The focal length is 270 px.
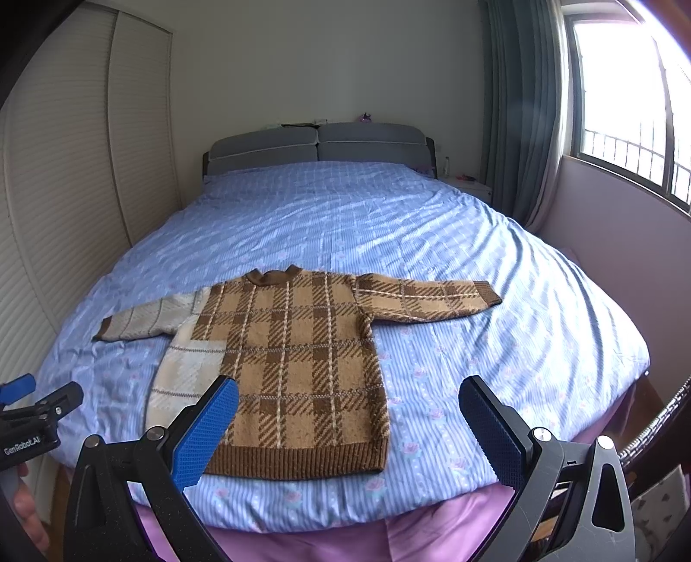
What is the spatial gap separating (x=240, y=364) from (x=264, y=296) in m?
0.171

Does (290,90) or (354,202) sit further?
(290,90)

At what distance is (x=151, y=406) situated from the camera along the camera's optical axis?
31.8cm

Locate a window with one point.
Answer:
(626,95)

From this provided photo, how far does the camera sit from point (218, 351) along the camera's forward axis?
17.02 inches

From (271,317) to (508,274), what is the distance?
584 millimetres

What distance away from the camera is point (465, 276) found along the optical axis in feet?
1.980

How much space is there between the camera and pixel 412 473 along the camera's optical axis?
0.258 m

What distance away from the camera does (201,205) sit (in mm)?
1324

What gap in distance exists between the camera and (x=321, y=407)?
357 mm

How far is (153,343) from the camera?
430mm

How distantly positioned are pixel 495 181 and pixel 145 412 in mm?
2584

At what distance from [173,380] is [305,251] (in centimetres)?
45.7

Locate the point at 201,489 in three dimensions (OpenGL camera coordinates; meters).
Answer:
(-0.201, -0.261, -0.249)

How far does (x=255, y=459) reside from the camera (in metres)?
0.292

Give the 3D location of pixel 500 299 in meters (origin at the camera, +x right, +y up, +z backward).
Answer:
(0.334, -0.007, -0.522)

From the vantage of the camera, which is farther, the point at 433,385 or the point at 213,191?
the point at 213,191

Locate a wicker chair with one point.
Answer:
(660, 432)

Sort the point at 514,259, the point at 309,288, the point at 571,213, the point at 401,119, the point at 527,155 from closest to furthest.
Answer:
the point at 309,288
the point at 514,259
the point at 571,213
the point at 527,155
the point at 401,119
